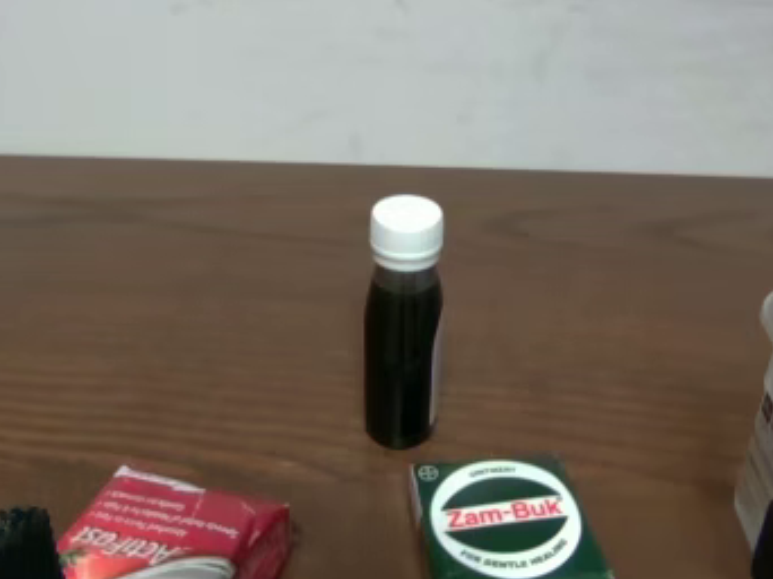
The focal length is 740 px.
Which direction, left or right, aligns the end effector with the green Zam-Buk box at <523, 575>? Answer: right
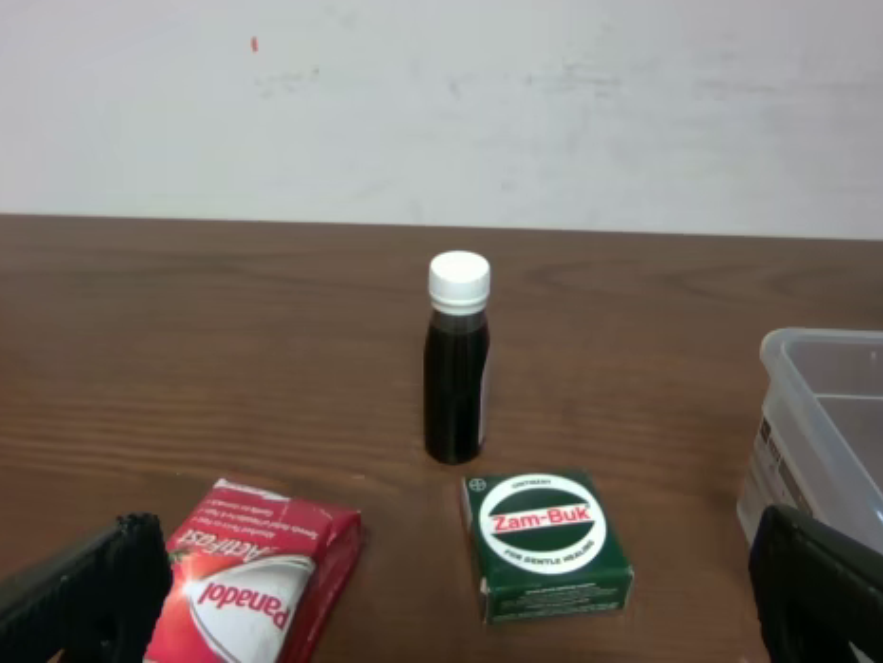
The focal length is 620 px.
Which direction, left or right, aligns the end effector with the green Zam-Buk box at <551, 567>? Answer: right
